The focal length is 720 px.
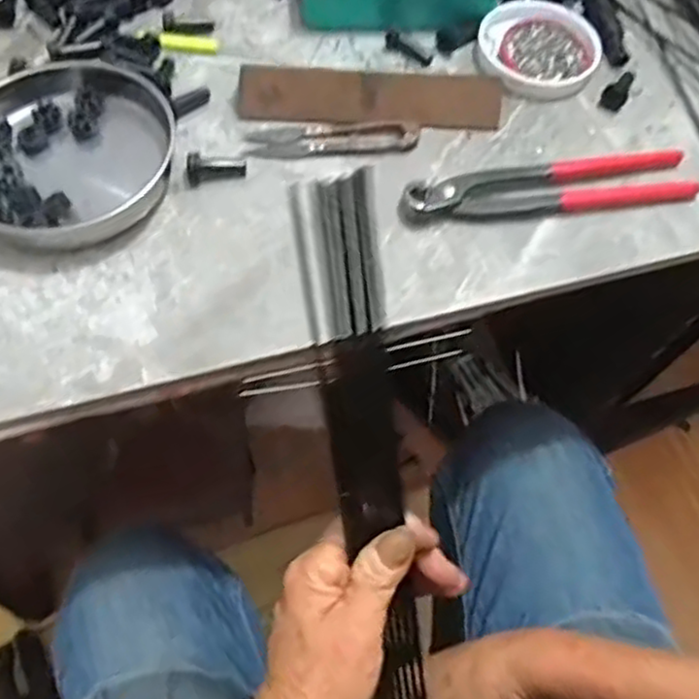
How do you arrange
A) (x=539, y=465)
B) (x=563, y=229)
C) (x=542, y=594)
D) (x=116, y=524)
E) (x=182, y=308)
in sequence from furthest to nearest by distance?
(x=116, y=524), (x=539, y=465), (x=542, y=594), (x=563, y=229), (x=182, y=308)

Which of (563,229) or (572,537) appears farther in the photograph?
(572,537)

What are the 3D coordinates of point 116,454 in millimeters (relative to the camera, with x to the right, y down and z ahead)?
(-330, 148, 1007)

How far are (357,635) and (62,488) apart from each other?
0.77 meters

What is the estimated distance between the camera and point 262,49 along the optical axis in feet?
1.75

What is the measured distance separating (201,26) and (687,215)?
37.5cm

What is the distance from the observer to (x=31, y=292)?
412mm

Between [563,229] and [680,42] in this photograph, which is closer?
[563,229]

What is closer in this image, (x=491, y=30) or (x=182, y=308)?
(x=182, y=308)

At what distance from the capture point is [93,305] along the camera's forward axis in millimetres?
409

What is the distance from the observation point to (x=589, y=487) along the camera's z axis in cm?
59.0

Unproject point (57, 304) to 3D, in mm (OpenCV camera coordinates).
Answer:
(-170, -26, 410)

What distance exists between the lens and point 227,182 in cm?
46.5

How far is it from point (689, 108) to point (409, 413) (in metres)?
0.75

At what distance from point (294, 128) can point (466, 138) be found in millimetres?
122

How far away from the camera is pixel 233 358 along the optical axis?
0.41 m

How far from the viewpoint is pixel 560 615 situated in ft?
1.73

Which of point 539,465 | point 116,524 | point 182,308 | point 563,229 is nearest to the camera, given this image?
point 182,308

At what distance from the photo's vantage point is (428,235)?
45.8 cm

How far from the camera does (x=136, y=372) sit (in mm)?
395

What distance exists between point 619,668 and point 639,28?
46.3 cm

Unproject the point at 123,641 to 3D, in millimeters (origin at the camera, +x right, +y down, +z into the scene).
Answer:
(-158, 204, 507)

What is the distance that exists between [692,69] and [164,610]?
56.2 cm
